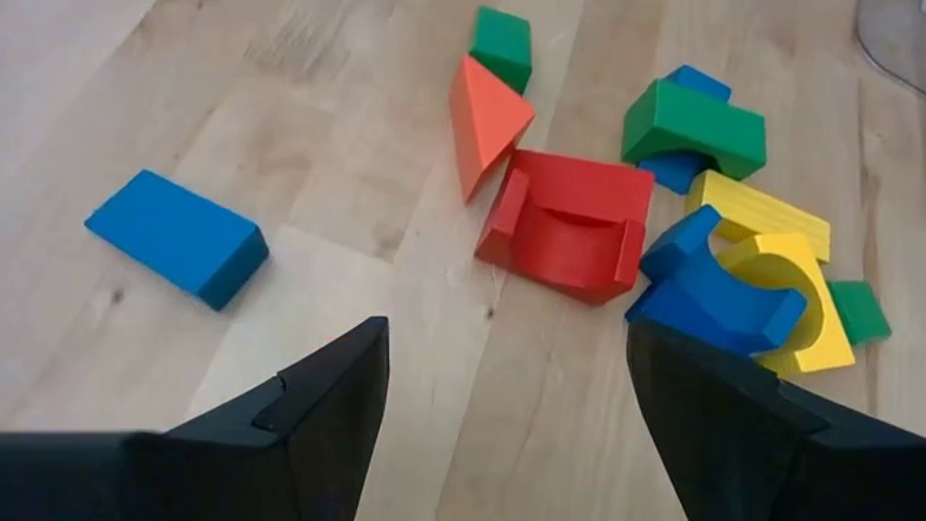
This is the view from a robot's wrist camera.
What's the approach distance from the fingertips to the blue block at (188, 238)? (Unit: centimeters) approximately 5.4 cm
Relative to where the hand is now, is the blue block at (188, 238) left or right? left
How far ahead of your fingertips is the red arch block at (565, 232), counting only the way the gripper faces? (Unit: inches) approximately 3.9 in
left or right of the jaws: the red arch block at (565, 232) right
